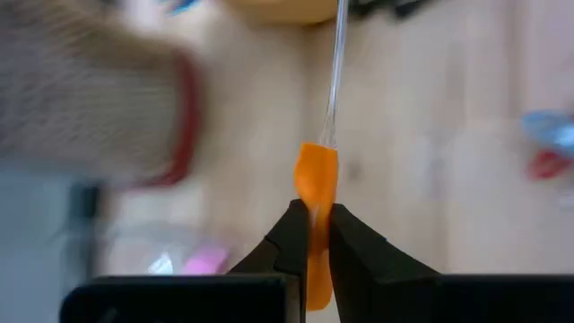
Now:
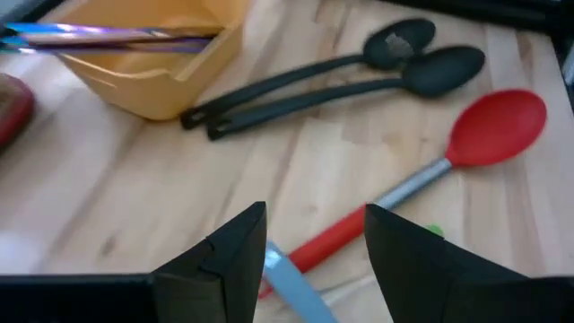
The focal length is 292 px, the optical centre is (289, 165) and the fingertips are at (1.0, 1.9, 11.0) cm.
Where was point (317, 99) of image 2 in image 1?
out of view
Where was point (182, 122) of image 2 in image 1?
[351, 11]
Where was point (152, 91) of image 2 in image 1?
out of view
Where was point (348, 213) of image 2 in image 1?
out of view
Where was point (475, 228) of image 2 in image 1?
out of view
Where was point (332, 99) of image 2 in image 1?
out of view
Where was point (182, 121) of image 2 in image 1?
[351, 10]
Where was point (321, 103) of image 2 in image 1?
out of view
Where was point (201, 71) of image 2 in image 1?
out of view
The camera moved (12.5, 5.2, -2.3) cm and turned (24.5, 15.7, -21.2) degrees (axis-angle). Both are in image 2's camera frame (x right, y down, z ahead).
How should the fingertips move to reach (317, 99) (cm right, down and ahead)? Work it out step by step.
Match in image 1: out of view, so can't triangulate
Depth by eye ≈ 34.4 cm
Right of the camera ≈ 3.4 cm
Down from the camera ≈ -7.9 cm
Offset = (right, down, depth) - fingertips = (3.4, -7.9, 34.4) - (1.0, 1.9, 11.0) = (2.4, -9.8, 23.4) cm
Would closing now pinch that exact spot? no
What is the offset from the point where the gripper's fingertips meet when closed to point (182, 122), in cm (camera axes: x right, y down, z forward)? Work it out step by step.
Match in image 1: (351, 11)
Lens distortion: small
Without the rotation = (351, 11) rotated by (-24.5, -15.7, 21.2) degrees = (292, 163)
Disparity in x = 292 - 182 = 110 px
Pixels from centre = 292 - 289 = 3 px
Depth = (focal length · move right - pixels from centre · move ahead) / disparity = (292 · 12.5 - 3 · (-2.3)) / 110 = (3650 - (-6.9)) / 110 = 3656.9 / 110 = 33.2 cm
Right of the camera = (x - centre x) · depth / focal length = (182 - 289) · 33.2 / 292 = -12.2 cm
Down from the camera = (y - centre y) · depth / focal length = (122 - 165) · 33.2 / 292 = -4.9 cm
Offset = (right, down, depth) - fingertips = (-12.2, -4.9, 33.2) - (1.0, 1.9, 11.0) = (-13.2, -6.8, 22.2) cm
Would closing now pinch that exact spot? no
